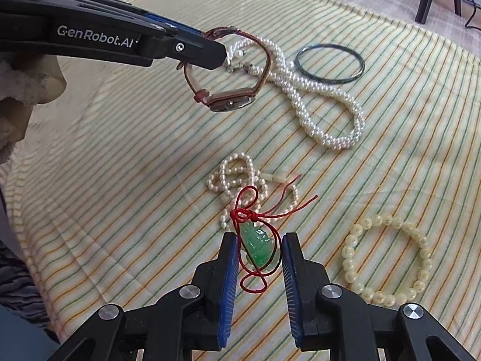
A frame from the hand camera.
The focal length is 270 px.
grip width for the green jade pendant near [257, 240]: 0.013 m.
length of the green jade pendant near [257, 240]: 0.021 m.
